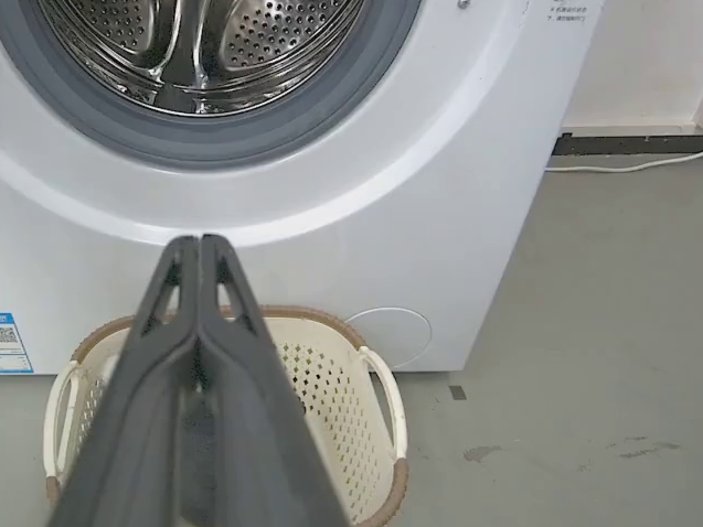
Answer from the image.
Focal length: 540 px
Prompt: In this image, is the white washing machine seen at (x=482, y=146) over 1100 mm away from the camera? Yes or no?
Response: no

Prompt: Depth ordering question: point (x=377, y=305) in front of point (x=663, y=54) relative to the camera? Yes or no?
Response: yes

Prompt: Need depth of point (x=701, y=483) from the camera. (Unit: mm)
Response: ~693 mm

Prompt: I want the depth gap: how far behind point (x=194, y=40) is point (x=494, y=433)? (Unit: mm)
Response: ~93 mm

